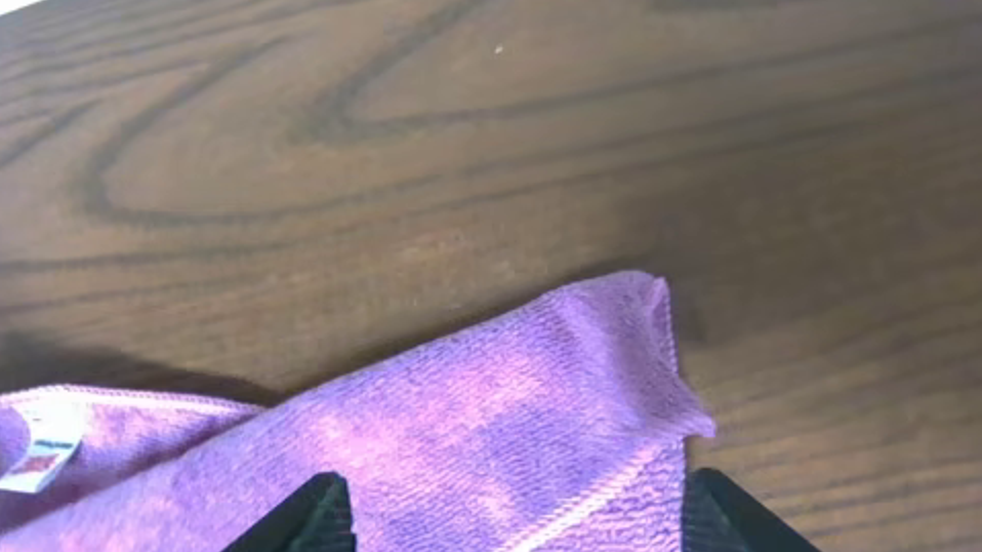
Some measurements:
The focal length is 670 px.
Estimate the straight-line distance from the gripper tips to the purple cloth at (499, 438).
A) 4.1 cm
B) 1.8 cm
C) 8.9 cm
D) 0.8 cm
C
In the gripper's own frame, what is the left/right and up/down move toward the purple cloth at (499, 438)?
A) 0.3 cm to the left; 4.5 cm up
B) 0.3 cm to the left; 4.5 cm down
B
